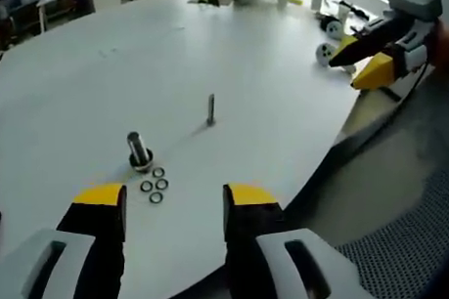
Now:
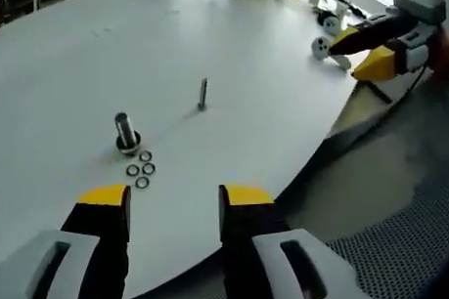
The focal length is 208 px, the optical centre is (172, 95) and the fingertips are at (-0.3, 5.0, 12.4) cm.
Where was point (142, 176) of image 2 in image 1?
[156, 192]
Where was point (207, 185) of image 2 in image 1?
[215, 193]
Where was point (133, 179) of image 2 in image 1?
[147, 194]
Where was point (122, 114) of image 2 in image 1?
[134, 133]
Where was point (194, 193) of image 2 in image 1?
[205, 205]
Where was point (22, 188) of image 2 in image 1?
[37, 205]
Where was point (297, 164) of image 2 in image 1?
[306, 173]
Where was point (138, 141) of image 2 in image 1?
[150, 158]
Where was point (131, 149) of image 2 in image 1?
[144, 166]
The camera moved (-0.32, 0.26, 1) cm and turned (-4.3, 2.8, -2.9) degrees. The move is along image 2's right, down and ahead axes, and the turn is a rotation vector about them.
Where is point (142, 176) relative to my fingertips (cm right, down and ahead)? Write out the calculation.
Same point in image 1: (156, 192)
Lens distortion: small
Corrected for the turn = (156, 192) rotated by (4.3, -2.8, 2.9) degrees = (142, 173)
Parallax in y = 173 − 176 = -3 px, too small to triangulate
Depth by eye ≈ 25.6 cm
Right of the camera ≈ -3.9 cm
Down from the camera ≈ 10.7 cm
Offset = (right, down, depth) − fingertips = (-3.9, 10.7, 25.6) − (-0.3, 5.0, 12.4) = (-3.6, 5.7, 13.2) cm
Is that point where the fingertips would close? no
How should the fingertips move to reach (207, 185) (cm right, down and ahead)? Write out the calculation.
Same point in image 1: (215, 193)
Lens distortion: too large to triangulate
Depth by eye ≈ 24.6 cm
Right of the camera ≈ 4.6 cm
Down from the camera ≈ 11.5 cm
Offset = (right, down, depth) − fingertips = (4.6, 11.5, 24.6) − (-0.3, 5.0, 12.4) = (4.9, 6.5, 12.2) cm
Is that point where the fingertips would close? no
